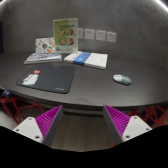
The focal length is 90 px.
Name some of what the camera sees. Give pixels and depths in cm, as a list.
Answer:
- smaller card (44, 45): 71.6 cm
- upright printed card (64, 34): 63.1 cm
- dark table (94, 89): 39.4 cm
- small pale mouse (121, 79): 44.2 cm
- dark mouse mat (51, 78): 42.2 cm

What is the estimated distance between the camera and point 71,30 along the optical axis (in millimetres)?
609

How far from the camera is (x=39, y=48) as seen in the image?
2.355ft

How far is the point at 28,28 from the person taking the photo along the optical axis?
63.6 cm

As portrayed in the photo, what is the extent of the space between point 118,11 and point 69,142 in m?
1.61

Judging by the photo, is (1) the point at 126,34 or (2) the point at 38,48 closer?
(1) the point at 126,34

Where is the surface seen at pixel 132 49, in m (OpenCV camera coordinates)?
(0.497, -0.331, 0.735)

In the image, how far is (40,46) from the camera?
0.71m

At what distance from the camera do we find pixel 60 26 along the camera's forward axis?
0.59m

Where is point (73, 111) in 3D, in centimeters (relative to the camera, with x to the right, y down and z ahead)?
(-17.4, 47.3, 143.7)

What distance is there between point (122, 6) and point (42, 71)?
867mm

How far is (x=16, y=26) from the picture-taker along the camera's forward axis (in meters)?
0.60

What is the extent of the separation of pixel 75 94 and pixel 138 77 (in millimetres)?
447

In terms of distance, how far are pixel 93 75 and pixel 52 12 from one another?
2.270 feet

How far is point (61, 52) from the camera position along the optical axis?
729mm

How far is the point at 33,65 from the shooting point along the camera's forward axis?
52.7cm

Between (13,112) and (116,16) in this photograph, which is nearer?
(116,16)

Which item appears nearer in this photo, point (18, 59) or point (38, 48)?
point (18, 59)
